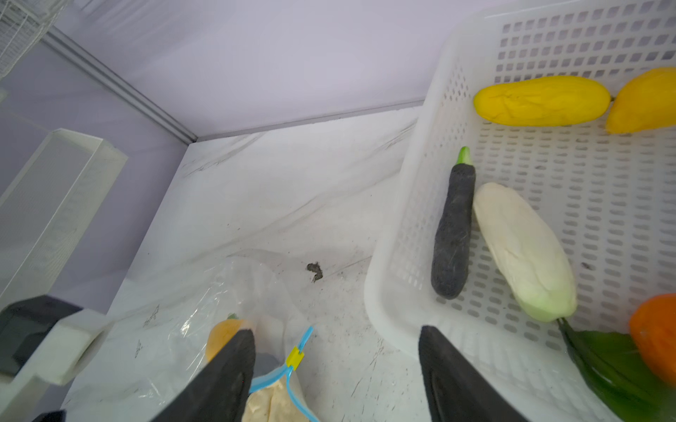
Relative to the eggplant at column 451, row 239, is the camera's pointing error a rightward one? no
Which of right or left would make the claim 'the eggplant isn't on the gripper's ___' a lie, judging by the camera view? right
